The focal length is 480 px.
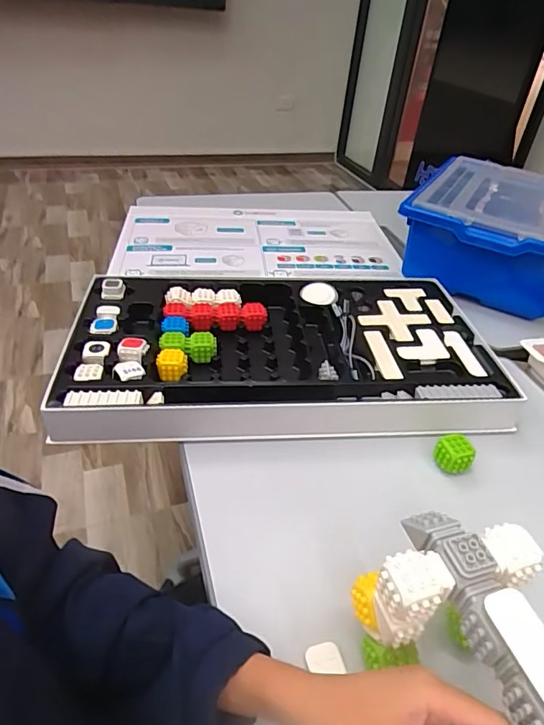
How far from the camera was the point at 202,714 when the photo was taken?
308 millimetres

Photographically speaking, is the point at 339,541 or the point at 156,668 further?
the point at 339,541

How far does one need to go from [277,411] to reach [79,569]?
0.791 ft

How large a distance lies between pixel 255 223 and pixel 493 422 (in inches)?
25.61

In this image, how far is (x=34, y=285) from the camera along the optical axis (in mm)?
1907

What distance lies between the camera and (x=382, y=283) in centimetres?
76.4

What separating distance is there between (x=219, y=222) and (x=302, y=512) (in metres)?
0.718

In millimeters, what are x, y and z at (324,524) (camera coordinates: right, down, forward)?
(50, 157, 464)

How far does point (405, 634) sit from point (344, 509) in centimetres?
15.3

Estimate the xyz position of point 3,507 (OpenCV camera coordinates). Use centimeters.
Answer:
(-19.3, 10.4, 34.4)

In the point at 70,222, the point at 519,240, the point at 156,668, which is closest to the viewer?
the point at 156,668

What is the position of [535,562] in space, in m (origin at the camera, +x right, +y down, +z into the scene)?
(0.179, 0.136, 0.325)

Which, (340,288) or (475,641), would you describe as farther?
(340,288)

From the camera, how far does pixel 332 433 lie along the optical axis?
555mm

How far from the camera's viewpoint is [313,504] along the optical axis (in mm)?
478

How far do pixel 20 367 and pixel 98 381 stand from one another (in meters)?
1.172

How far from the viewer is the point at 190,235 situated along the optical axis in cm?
94.7

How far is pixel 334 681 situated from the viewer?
1.001 ft

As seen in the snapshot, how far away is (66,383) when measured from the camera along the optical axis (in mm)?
529

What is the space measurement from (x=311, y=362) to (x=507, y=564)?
324 millimetres

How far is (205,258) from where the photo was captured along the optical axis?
86.6 cm

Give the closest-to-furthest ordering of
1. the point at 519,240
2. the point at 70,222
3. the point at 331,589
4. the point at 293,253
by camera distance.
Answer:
the point at 331,589, the point at 519,240, the point at 293,253, the point at 70,222

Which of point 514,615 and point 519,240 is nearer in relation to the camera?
point 514,615
